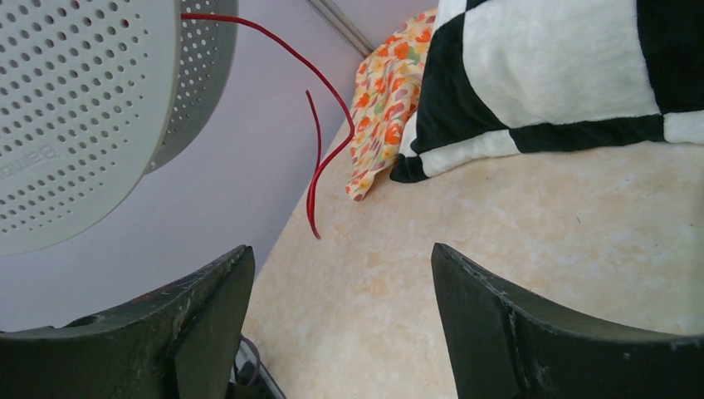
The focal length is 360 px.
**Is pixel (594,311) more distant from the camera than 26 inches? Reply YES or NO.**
NO.

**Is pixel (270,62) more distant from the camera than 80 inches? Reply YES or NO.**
NO.

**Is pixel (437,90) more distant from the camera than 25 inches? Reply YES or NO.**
NO.

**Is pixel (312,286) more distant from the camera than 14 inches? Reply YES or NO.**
YES.

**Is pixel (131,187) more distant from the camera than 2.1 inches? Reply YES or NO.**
YES.

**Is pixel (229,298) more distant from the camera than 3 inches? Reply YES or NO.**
YES.

